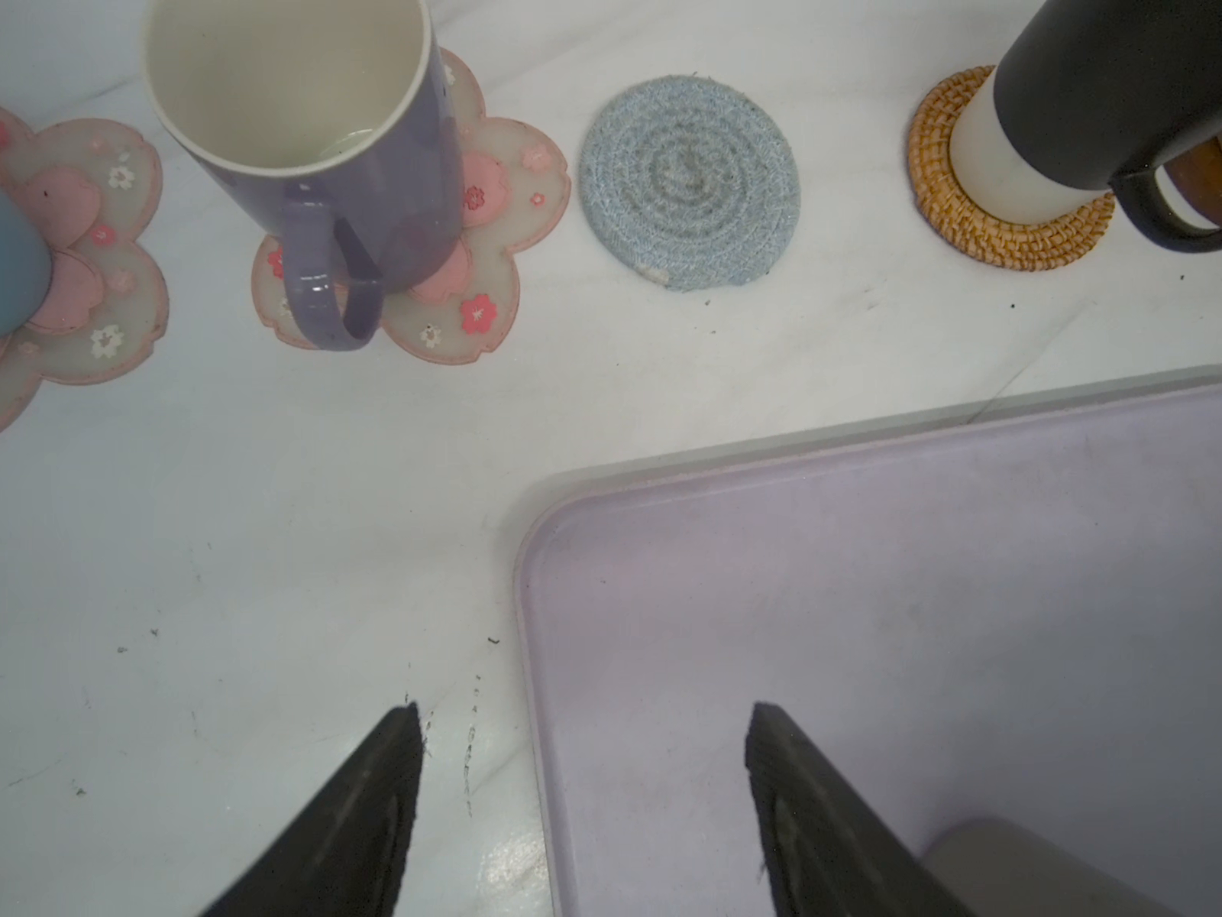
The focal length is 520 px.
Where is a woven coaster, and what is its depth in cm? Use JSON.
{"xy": [688, 170], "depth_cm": 24.9}
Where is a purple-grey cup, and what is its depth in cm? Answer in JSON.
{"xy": [296, 93], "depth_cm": 20.7}
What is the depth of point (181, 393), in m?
0.224
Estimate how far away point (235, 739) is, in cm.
20.3
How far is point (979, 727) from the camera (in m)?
0.216
